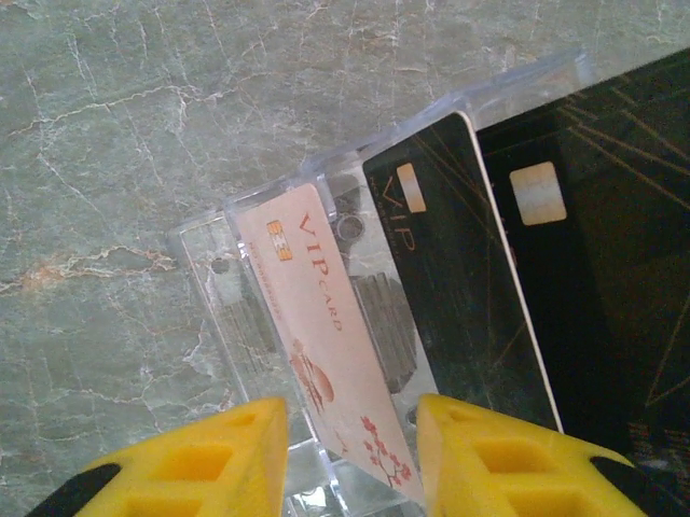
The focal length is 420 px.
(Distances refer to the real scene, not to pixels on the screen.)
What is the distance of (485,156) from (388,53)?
104mm

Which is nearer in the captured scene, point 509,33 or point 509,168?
point 509,168

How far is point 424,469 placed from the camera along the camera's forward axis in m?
0.087

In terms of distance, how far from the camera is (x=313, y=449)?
0.568 ft

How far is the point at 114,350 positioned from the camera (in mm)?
162

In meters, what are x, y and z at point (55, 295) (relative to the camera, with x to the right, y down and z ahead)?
(-0.111, 0.015, 0.158)

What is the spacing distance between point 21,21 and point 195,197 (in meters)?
0.084

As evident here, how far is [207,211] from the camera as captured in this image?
0.160 m

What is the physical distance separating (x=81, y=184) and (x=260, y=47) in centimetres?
8.3

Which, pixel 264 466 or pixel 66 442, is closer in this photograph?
pixel 264 466

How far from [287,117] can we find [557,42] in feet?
0.365

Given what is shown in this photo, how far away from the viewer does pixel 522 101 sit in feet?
0.546

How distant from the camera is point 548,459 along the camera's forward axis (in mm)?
65

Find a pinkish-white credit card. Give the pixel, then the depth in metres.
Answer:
(318,345), 0.120 metres

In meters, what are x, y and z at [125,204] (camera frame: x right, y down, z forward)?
(-0.084, -0.019, 0.157)

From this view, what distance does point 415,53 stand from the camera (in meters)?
0.161

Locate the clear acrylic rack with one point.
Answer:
(216, 253)

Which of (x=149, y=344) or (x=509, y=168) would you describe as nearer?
(x=509, y=168)

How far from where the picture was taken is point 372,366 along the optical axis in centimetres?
9.8
